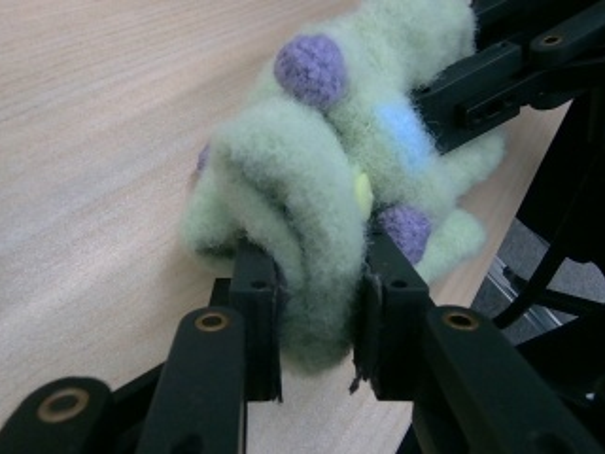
What distance is the cloth at (322, 218) from the camera at? (in mm)
101 mm
Less than 50 mm from the camera: is that where the point at (295, 99) is? (yes/no)
no
What's the range from the camera to the point at (2, 258)? (in mm)
91 mm
What's the depth to the point at (320, 239)? (in mm)
88 mm
